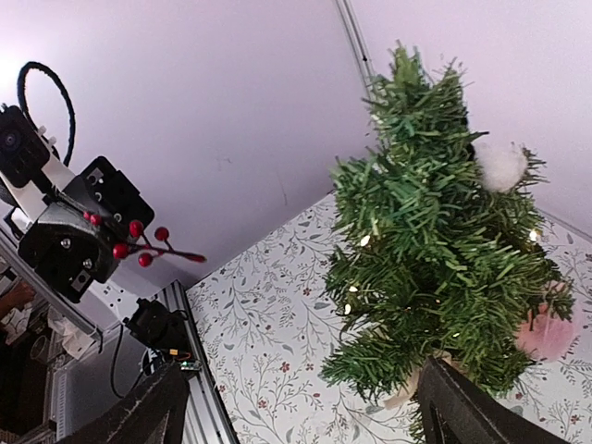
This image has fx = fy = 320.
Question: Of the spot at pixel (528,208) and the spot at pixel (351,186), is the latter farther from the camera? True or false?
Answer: false

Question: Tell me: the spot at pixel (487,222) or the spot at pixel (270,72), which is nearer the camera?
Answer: spot at pixel (487,222)

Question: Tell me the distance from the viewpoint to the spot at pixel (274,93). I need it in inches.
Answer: 28.4

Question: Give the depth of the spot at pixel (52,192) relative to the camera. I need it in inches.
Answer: 7.1

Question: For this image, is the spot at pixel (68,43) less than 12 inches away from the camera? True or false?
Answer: false

